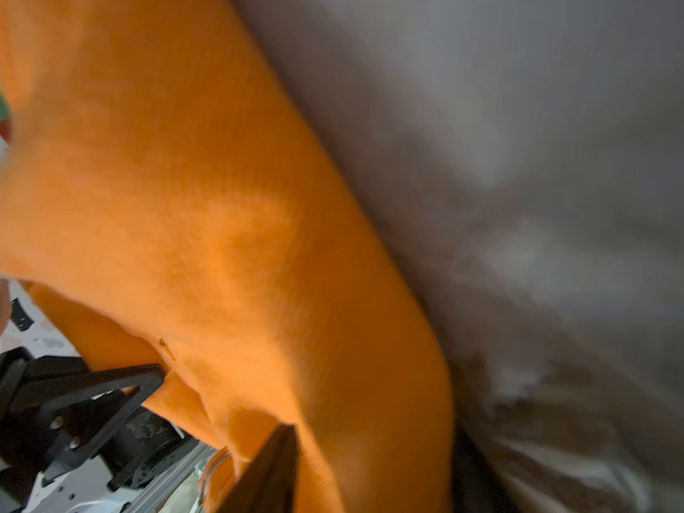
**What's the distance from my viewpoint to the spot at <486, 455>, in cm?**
8.7 cm

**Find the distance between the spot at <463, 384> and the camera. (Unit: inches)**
3.0 in

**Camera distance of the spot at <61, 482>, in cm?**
40.2 cm

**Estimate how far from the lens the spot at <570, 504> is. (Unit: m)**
0.073 m

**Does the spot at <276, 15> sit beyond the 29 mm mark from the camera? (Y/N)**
Y

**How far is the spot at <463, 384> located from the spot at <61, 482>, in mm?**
514 mm

